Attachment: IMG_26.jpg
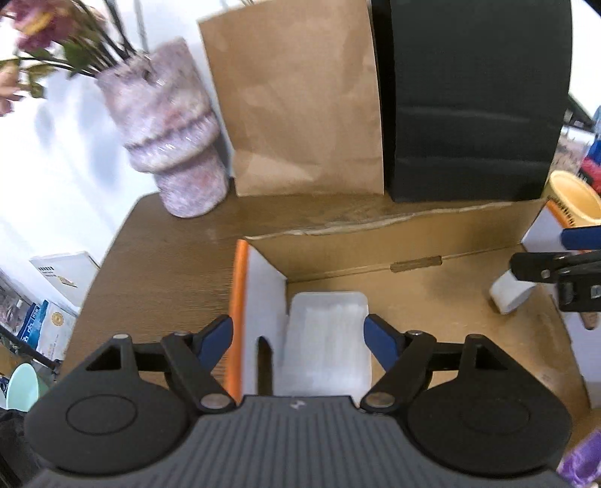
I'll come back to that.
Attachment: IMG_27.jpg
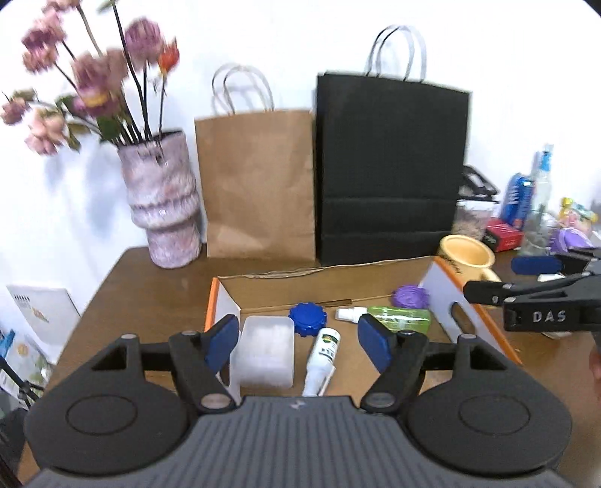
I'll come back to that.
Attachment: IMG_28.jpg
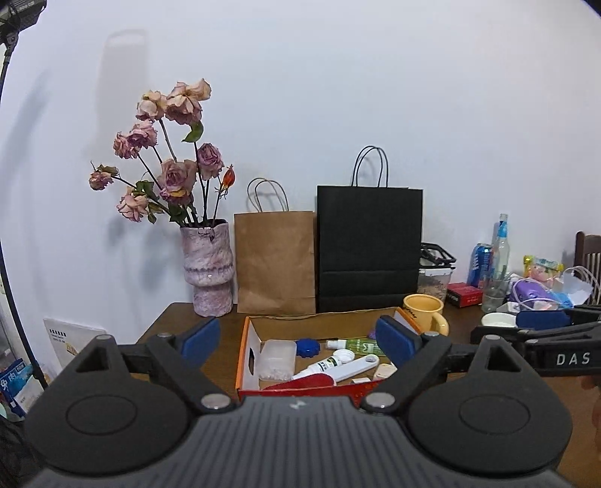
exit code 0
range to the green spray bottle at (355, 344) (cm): 53.0
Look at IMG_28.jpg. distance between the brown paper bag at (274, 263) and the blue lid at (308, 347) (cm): 24.7
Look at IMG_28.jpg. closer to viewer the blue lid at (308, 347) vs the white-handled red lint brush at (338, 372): white-handled red lint brush
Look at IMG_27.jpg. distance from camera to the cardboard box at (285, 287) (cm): 38.9
